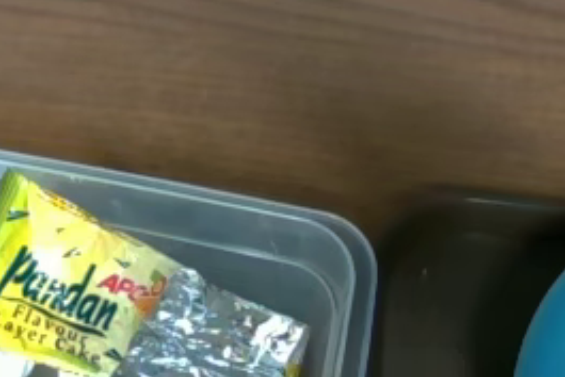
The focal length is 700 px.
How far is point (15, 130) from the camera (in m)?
0.358
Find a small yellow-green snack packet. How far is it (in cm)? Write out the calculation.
Position in the image: (52, 290)
Opposite edges: (17, 350), (91, 218)
Apparent span = √((91 - 17)² + (350 - 218)²) = 151 px
Real span ≈ 5.2 cm
Depth = focal length × real span / apparent span = 700 × 5.2 / 151 = 24.1 cm
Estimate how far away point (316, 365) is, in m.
0.263
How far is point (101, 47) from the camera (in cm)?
37.6
